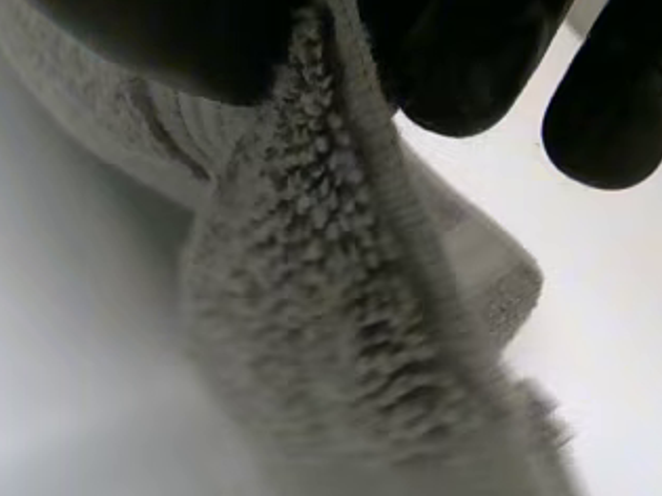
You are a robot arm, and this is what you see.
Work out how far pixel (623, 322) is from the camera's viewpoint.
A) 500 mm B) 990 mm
A
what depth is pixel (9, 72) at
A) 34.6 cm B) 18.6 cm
A
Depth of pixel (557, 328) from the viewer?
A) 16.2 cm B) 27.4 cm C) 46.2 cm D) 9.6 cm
C
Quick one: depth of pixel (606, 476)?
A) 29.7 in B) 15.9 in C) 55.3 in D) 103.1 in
B
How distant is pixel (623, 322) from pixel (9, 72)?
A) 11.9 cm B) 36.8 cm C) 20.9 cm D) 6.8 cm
B
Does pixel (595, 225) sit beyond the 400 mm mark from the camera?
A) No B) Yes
B
